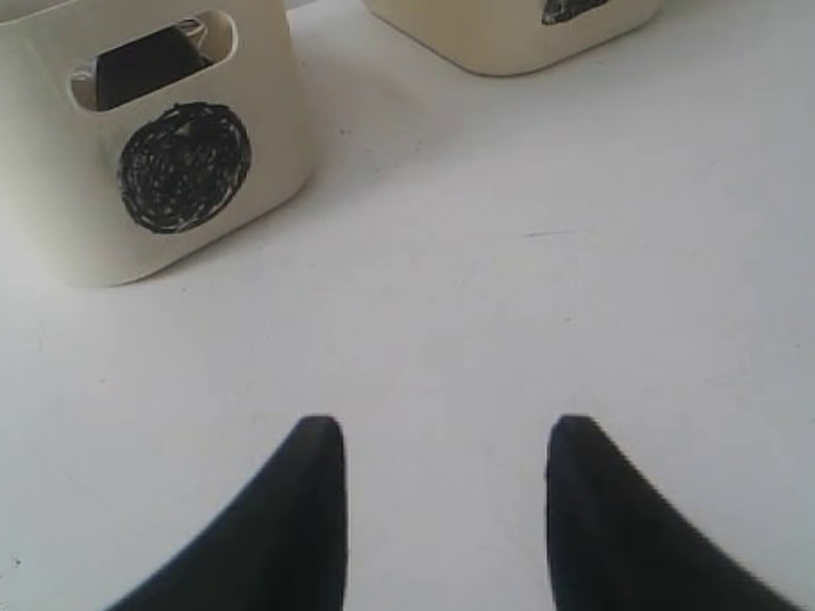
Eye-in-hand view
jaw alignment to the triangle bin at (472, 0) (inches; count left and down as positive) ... (-1, -1)
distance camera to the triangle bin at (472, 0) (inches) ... 20
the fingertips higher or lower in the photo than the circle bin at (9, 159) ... lower
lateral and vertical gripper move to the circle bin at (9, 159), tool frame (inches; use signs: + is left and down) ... (7, 1)
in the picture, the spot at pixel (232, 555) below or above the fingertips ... below
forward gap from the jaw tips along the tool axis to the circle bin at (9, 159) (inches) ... 10
